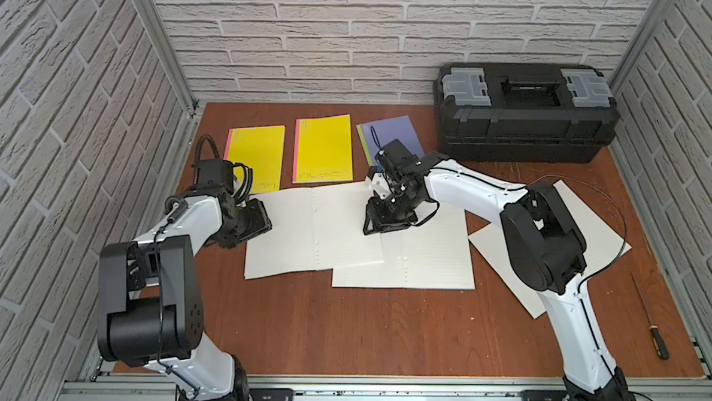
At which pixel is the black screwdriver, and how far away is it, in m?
(657, 340), 0.831 m
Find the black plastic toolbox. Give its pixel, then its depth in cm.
(485, 112), 98.7 cm
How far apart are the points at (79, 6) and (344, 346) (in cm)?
80.6
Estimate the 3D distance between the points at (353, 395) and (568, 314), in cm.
42.0
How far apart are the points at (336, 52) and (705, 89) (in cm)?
82.9
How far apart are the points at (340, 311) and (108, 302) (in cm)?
49.1
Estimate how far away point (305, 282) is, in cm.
91.1
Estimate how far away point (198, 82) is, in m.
1.214
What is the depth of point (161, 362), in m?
0.501
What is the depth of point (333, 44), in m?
1.122
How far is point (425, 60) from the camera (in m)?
1.160
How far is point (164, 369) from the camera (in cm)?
51.8
